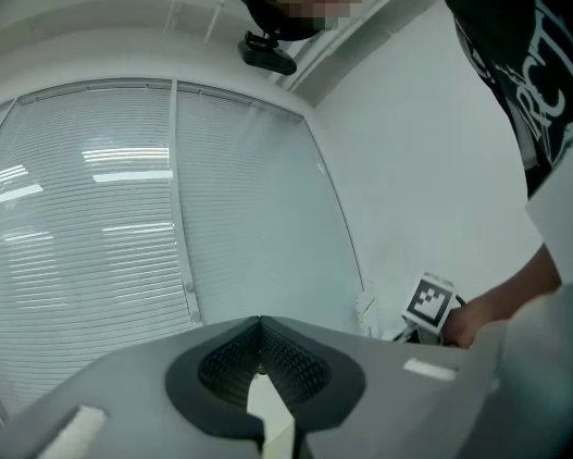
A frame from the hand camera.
Estimate how far the point at (x=202, y=129) lies from the point at (x=183, y=300) in the physical scene.
Approx. 80.2 cm

The point at (x=183, y=300) — depth?
Approx. 46.5 cm

In three-dimensional space, how far apart are the point at (x=142, y=326) and the point at (x=348, y=193)?
Approx. 148.8 cm

is the point at (x=142, y=326) more distant from the lens than the point at (x=192, y=106)
No

Check whether the distance from the camera to the point at (x=393, y=113) is below 50 cm.
No

What's the spatial distance between the point at (x=257, y=185) and the point at (x=393, y=113)?
Approx. 119.5 cm

I'm trying to tell which is farther from the camera, the point at (x=202, y=129) or the point at (x=348, y=193).
The point at (x=348, y=193)

What's the range from the camera to the point at (x=257, y=185)?
Approx. 81.4 cm

